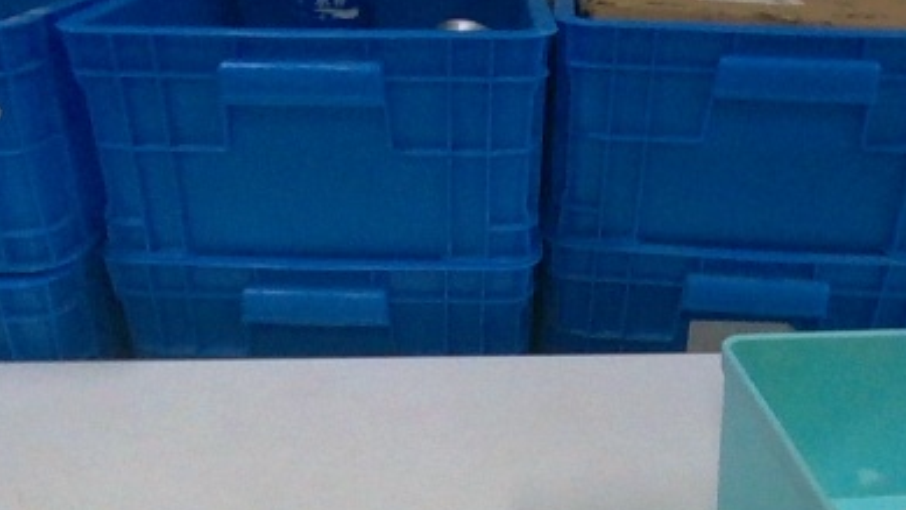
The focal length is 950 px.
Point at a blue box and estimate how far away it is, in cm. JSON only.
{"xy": [255, 133], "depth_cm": 61.3}
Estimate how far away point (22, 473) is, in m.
0.534
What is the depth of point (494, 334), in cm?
69.7
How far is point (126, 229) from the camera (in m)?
0.648
